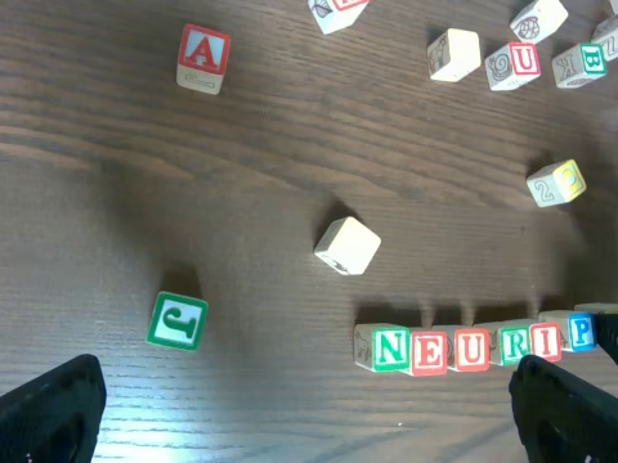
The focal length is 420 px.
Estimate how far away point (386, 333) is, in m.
0.29
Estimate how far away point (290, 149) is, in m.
0.31
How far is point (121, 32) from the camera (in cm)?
28.5
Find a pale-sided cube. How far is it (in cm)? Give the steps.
Location: (453, 52)
Opposite edges: (454, 28), (454, 81)
Span in the image = 81 − 28 = 53 px
Real span ≈ 4.1 cm
Distance = focal length × real span ÷ span in the image = 420 × 4.1 ÷ 53 = 32.5 cm
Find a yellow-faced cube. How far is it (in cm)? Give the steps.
Location: (556, 184)
Opposite edges: (547, 166), (565, 202)
Span in the image = √((565 − 547)² + (202 − 166)²) = 40 px
Real span ≈ 3.4 cm
Distance = focal length × real span ÷ span in the image = 420 × 3.4 ÷ 40 = 35.7 cm
